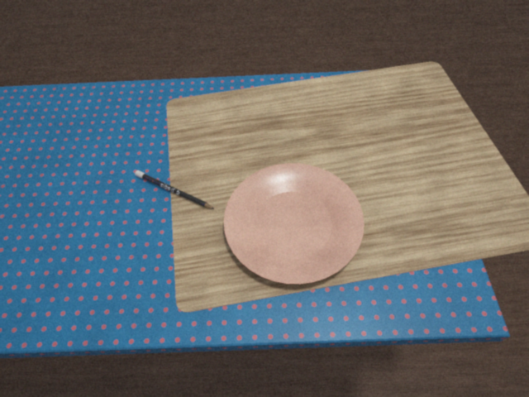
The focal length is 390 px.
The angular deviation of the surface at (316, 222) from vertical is 90 deg.
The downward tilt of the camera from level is 56 deg.
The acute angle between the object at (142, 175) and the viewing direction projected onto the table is 58 deg.
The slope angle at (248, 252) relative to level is 23 deg.
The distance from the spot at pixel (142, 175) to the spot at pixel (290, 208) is 0.242 m.
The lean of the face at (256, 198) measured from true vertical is 68 deg.
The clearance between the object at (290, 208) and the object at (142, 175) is 0.027 m.
